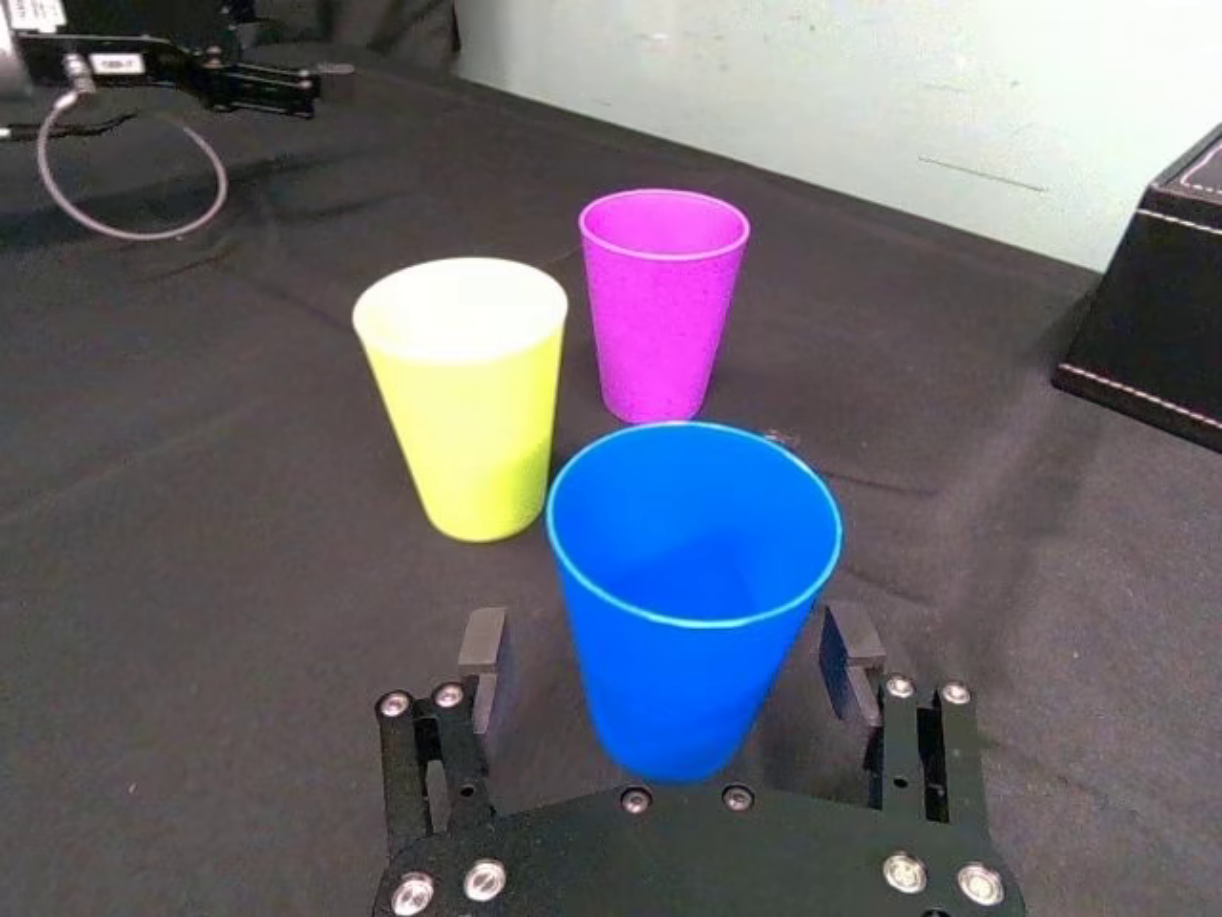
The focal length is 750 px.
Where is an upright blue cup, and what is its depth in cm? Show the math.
Position in the image: (692, 575)
Opposite edges: (592, 716), (745, 429)
Span in pixels = √((745 − 592)² + (716 − 429)²) = 325 px
True span ≈ 8.4 cm
Distance from the camera = focal length × true span / span in pixels = 750 × 8.4 / 325 = 19.4 cm
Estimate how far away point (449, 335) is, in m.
0.26
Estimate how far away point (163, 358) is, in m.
0.35
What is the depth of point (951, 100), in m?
0.69
